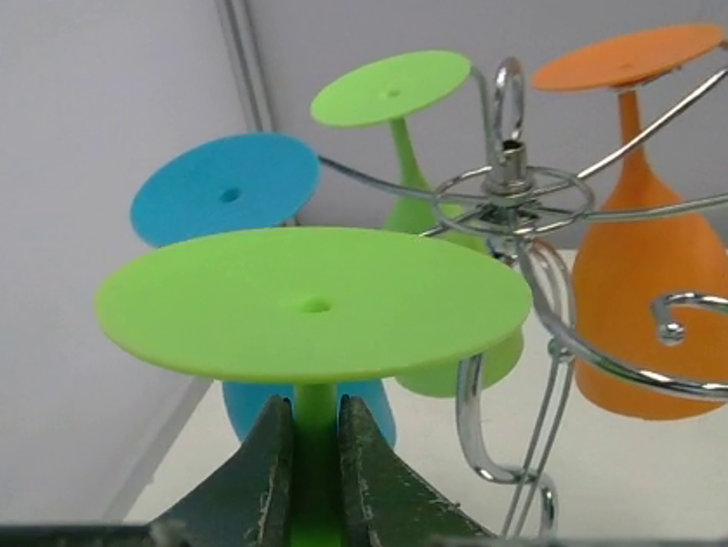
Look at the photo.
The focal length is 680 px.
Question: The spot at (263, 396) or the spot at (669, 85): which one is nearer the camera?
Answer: The spot at (263, 396)

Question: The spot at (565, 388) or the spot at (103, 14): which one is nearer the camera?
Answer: The spot at (565, 388)

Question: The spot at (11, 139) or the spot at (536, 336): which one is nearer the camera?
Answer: The spot at (11, 139)

